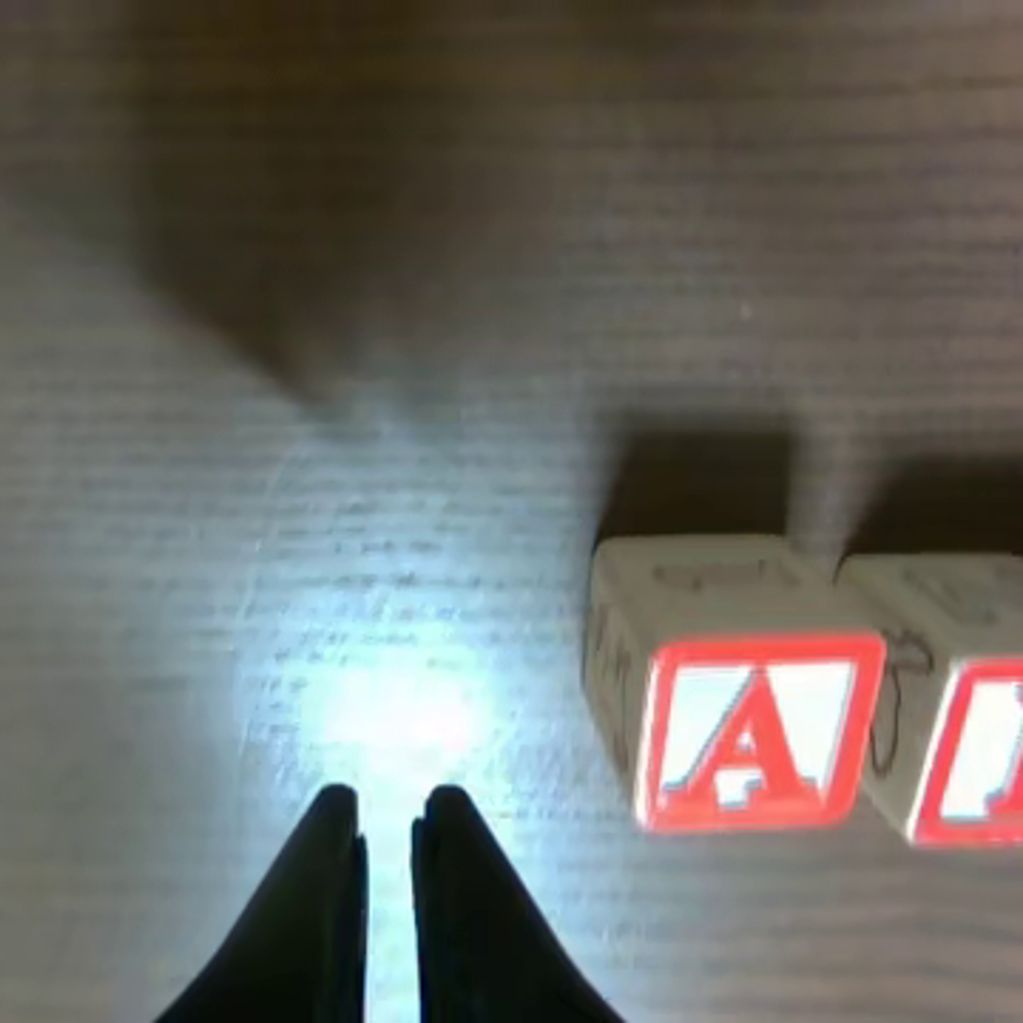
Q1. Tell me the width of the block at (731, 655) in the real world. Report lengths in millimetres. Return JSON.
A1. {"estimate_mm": 39}

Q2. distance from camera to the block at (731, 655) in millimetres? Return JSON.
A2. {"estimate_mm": 111}

